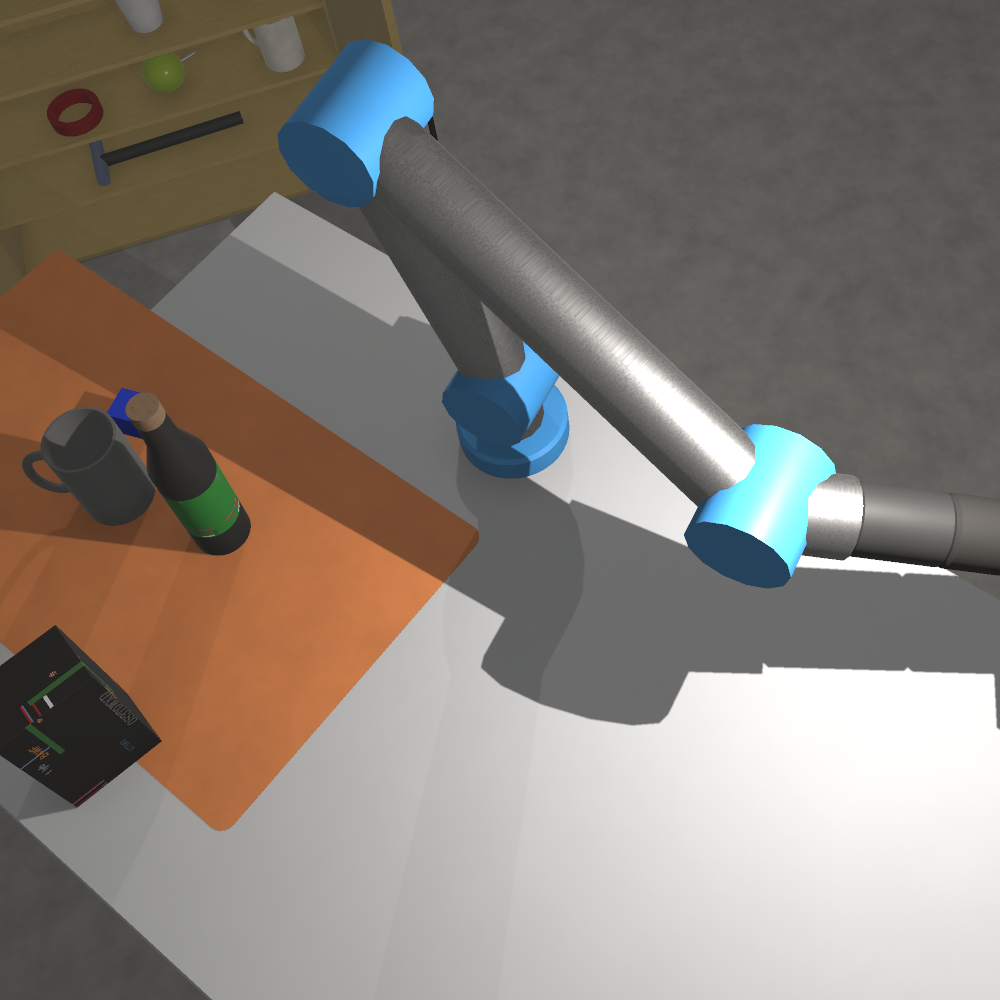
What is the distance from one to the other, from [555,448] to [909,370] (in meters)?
1.208

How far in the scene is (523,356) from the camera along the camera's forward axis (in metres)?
1.192

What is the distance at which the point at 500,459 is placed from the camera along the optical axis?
1260mm

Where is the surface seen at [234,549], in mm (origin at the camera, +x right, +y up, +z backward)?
(-270, -50, -1280)

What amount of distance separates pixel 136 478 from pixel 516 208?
1.440m

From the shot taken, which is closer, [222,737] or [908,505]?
[908,505]

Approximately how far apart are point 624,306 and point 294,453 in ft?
3.930

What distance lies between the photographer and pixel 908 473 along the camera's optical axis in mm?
2154

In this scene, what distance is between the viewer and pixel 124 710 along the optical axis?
111.1 centimetres

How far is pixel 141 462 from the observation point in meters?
1.302

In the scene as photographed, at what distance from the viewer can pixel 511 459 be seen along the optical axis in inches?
49.54

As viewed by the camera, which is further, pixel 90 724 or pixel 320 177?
pixel 90 724

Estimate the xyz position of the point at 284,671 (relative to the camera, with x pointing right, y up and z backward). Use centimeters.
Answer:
(-20.8, -16.5, -121.1)

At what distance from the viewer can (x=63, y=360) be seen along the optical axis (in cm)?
142.9

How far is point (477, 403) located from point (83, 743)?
0.468 metres

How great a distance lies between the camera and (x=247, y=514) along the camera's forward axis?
129.5 centimetres

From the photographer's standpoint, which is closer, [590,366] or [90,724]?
[590,366]

